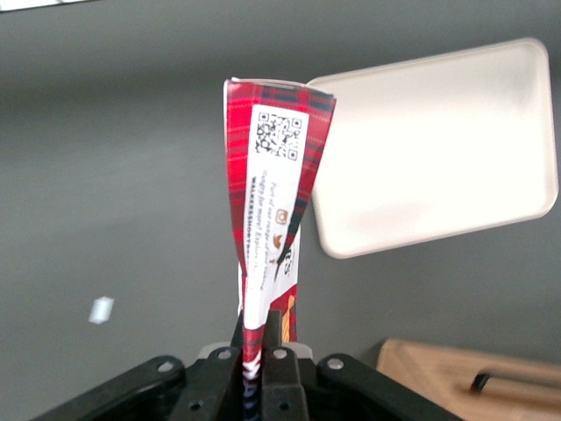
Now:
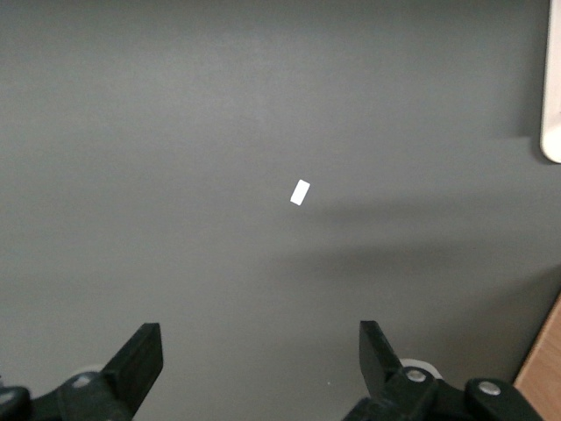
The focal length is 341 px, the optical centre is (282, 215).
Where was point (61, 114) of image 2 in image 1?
out of view
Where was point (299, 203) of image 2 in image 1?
[104, 320]
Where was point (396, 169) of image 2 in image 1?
[196, 276]
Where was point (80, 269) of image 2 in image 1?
out of view
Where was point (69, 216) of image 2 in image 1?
out of view
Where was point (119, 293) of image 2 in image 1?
out of view
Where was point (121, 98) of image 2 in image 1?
out of view
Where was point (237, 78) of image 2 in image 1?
[17, 207]
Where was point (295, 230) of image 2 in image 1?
[105, 347]
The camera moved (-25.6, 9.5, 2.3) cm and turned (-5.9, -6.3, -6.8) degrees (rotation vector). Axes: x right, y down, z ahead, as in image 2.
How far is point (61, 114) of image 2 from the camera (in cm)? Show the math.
Match in image 1: out of view, so can't triangulate
Depth by eye ≈ 52.6 cm
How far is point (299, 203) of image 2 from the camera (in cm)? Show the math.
Match in image 1: (104, 320)
Lens distortion: small
With the camera's turn undone = (104, 320) rotated by (5.9, 6.3, 6.8) degrees = (144, 261)
Parallax in x = 144 − 299 = -155 px
Pixels from centre = 144 − 282 = -138 px
Depth = (focal length × move right − pixels from centre × move ahead) ÷ parallax = (341 × (-25.6) − (-138) × 2.3) ÷ (-155) = (-8729.6 − (-317.4)) ÷ (-155) = -8412.2 ÷ (-155) = 54.3 cm
